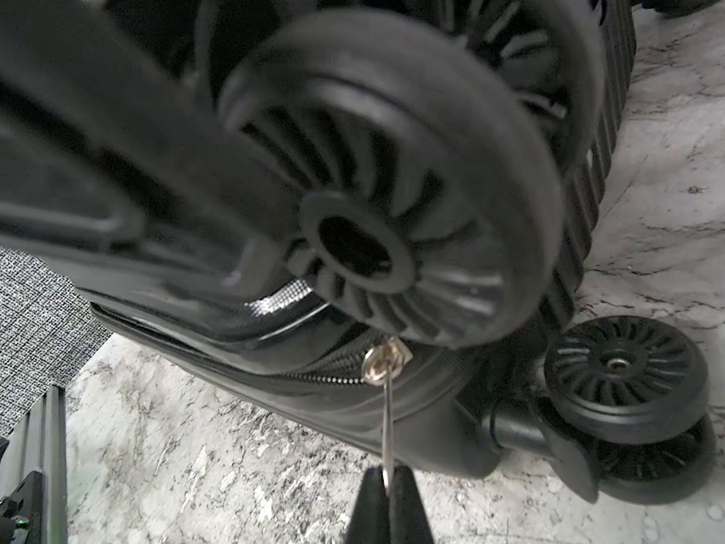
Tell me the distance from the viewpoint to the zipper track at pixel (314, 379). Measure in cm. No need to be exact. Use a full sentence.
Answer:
By my estimate, the zipper track at pixel (314, 379) is 13 cm from the camera.
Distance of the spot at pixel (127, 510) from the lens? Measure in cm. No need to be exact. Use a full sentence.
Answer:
From where the picture was taken, the spot at pixel (127, 510) is about 37 cm away.
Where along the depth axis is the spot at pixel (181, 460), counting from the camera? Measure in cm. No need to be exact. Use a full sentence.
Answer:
The spot at pixel (181, 460) sits 36 cm from the camera.
